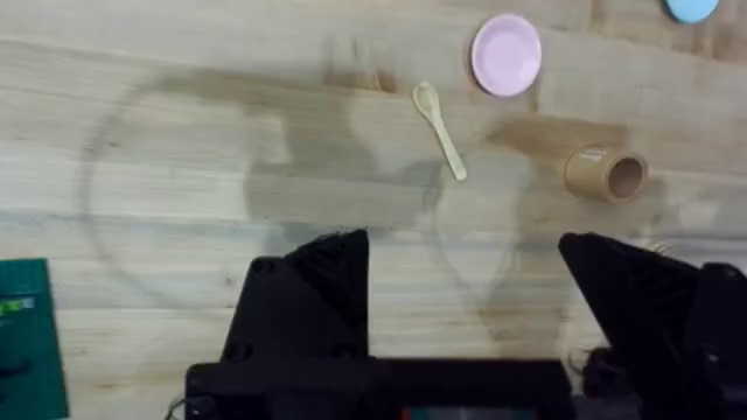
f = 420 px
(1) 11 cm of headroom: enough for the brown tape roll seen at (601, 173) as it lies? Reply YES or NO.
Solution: YES
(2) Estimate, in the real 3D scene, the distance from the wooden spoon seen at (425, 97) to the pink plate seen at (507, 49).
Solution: about 9.9 cm
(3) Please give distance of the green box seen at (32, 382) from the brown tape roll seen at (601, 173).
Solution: about 58.6 cm
